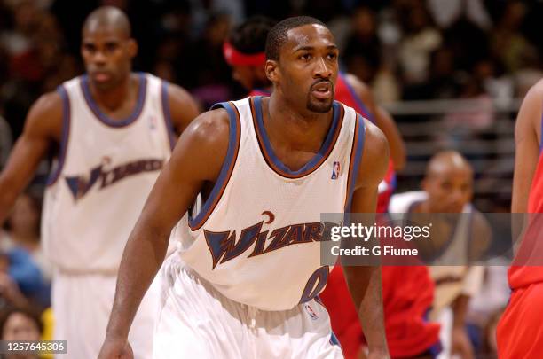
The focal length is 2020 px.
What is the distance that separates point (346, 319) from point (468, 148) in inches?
299

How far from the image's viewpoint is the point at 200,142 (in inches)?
282

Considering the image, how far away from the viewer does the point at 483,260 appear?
45.0 ft

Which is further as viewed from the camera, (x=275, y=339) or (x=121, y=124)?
(x=121, y=124)

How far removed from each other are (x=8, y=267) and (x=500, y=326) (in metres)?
8.63

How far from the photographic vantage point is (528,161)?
25.4ft

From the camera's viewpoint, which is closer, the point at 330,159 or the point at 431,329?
the point at 330,159

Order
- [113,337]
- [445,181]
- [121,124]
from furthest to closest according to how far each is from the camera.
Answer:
[445,181] > [121,124] > [113,337]

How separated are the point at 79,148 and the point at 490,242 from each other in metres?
3.54

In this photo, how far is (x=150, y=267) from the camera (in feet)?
23.7

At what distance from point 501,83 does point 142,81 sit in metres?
9.94

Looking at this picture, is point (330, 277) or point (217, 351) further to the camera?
point (330, 277)

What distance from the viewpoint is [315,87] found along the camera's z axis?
23.5 feet

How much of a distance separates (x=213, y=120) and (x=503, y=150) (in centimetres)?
1255

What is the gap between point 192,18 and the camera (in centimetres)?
2266

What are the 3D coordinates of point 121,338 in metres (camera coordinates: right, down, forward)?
(-0.52, 0.55, 6.98)

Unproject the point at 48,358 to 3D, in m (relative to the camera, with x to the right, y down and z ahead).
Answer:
(-1.49, 1.20, 13.48)

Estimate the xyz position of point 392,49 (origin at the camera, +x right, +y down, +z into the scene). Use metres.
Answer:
(1.31, -1.41, 21.87)

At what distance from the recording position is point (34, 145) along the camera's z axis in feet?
35.6

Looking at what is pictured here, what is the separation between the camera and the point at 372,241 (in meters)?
7.85

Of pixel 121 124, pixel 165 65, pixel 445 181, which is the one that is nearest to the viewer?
pixel 121 124

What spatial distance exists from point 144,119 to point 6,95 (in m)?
8.92

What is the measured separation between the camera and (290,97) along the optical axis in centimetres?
737
